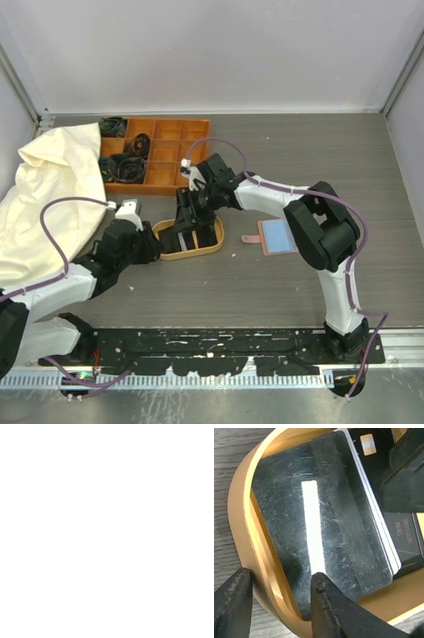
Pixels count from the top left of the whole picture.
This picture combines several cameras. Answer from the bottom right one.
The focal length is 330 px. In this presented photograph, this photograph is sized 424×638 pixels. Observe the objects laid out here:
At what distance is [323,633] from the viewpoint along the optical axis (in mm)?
113

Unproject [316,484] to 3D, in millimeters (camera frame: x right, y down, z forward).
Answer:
(-2, -24, 165)

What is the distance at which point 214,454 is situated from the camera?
0.159 m

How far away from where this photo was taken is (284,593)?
0.522 ft

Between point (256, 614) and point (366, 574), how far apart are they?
61 mm

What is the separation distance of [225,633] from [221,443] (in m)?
0.104

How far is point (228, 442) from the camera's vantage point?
162 millimetres

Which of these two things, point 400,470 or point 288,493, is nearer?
point 400,470

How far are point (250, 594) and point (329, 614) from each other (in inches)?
2.08

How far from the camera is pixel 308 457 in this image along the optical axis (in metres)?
0.164

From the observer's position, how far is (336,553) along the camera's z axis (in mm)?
168

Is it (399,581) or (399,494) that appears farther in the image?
(399,581)

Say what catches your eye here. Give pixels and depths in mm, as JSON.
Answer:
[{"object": "credit cards", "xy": [320, 529], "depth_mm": 166}, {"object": "oval wooden tray", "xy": [245, 500], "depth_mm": 123}]

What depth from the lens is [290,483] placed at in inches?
6.34

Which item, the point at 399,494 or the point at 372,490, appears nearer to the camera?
the point at 399,494

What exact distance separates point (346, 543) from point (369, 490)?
0.107 feet

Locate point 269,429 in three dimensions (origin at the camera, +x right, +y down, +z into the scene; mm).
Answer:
(-26, -54, 172)

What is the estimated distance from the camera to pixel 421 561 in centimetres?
20.0
